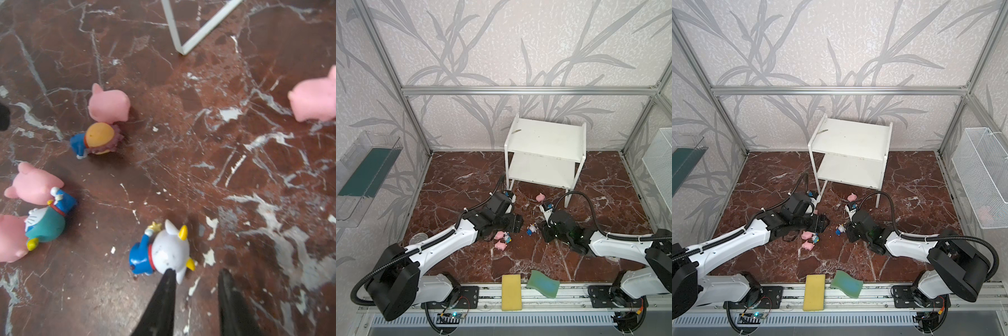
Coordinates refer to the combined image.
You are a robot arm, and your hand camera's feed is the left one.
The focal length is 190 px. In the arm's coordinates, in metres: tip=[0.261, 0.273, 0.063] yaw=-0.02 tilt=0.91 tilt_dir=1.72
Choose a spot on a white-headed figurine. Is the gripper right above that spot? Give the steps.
White-headed figurine: at (169, 253)
Going straight down, the gripper lands at: (208, 271)
Offset right in the image ≈ -0.022 m
Offset up in the image ≈ 0.012 m
Image right, in the arm's axes = (cos(yaw), sin(yaw)) = (cos(-0.02), sin(-0.02)) = (1.000, -0.020)
Image up, in the arm's axes = (-sin(yaw), cos(yaw)) = (0.020, 1.000)
Move = offset right × image right + offset up × image up = -0.022 × (1.000, -0.020) + 0.012 × (0.020, 1.000) = (-0.022, 0.012) m
Target = tip + move = (0.261, 0.273) + (-0.022, 0.012) = (0.239, 0.285) m
Distance to move = √((-0.022)² + 0.012²) = 0.025 m
Lined up (within 0.02 m)? 0.025 ≥ 0.02, so no
